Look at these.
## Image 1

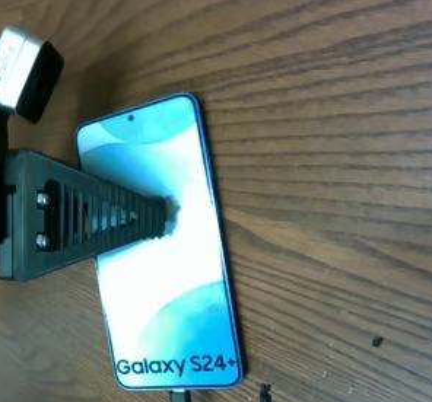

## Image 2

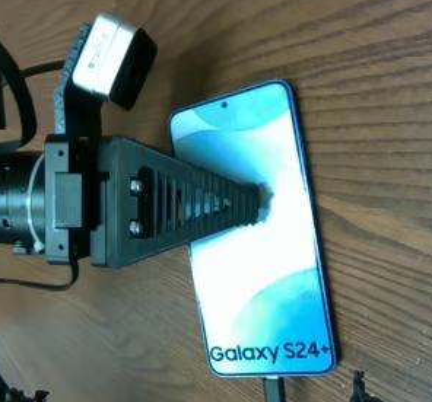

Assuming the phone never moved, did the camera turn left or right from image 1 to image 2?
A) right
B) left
B) left
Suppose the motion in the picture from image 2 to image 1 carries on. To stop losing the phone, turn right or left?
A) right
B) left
B) left
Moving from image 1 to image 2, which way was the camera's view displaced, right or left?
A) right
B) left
B) left
